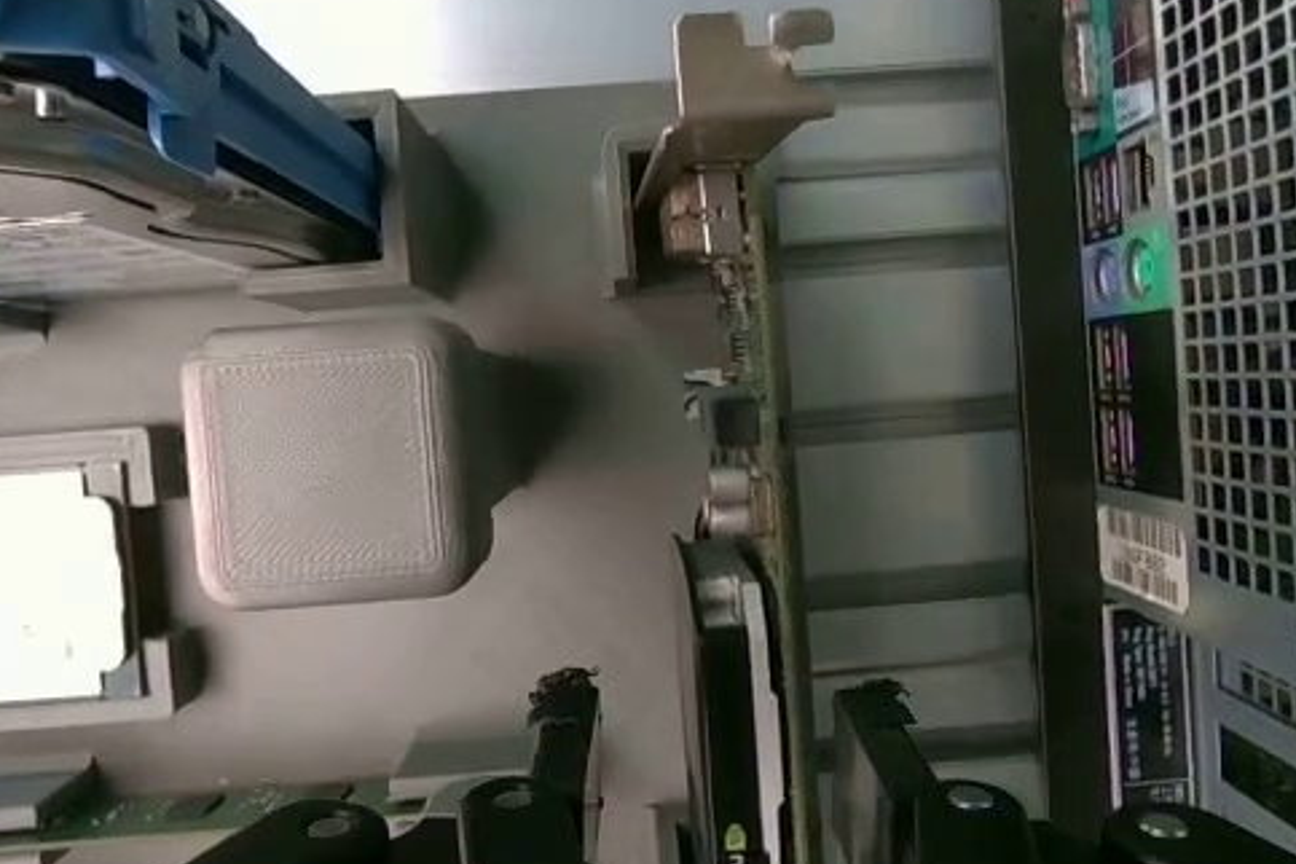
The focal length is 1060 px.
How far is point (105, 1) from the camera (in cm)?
9.6
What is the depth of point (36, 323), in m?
0.24
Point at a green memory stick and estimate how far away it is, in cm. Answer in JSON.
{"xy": [156, 803], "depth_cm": 23.6}
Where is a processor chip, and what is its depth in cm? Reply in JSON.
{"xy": [22, 588], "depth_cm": 22.7}
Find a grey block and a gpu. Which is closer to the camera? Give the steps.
Grey block: at (328, 460), depth ~ 10.5 cm
Gpu: at (739, 631), depth ~ 17.1 cm
Comparison: 10.5 < 17.1
Closer: grey block
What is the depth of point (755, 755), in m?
0.17
